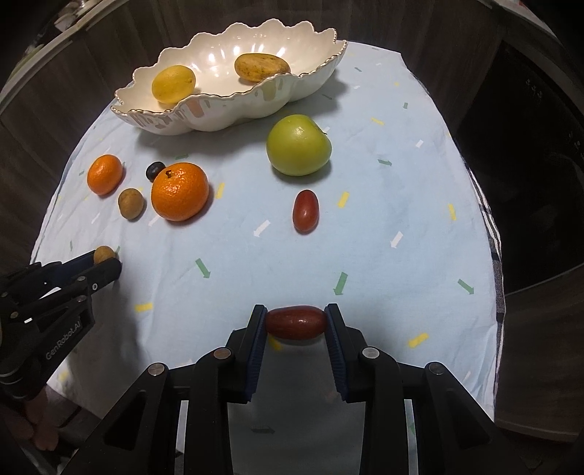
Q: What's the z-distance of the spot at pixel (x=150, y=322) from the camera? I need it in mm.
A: It's 134 mm away.
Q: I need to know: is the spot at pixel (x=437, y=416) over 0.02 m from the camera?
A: yes
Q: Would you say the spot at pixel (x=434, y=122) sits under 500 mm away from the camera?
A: yes
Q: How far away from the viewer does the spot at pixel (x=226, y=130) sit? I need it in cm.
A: Close to 19.8 cm.
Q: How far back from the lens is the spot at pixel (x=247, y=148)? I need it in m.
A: The camera is 0.186 m from the spot at pixel (x=247, y=148).
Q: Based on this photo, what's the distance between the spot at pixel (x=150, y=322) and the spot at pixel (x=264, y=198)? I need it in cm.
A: Roughly 12.6 cm in a straight line.
